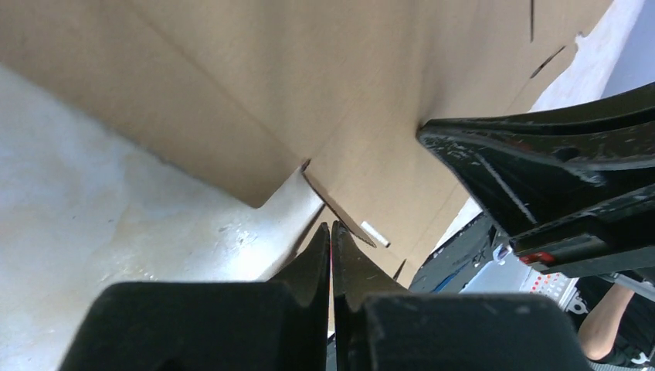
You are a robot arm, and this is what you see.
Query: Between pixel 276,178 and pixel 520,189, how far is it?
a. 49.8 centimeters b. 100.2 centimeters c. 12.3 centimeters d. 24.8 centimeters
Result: c
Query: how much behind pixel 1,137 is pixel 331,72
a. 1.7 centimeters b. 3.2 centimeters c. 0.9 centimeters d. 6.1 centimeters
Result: d
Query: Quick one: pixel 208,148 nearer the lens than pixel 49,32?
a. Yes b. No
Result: b
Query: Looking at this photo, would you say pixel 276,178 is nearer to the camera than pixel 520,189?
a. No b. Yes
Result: b
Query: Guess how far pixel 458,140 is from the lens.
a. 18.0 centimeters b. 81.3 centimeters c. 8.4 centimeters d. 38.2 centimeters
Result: a
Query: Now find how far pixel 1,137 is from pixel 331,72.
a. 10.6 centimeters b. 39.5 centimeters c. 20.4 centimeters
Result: a
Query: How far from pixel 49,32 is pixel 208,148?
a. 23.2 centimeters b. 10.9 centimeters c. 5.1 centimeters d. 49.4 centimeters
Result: c
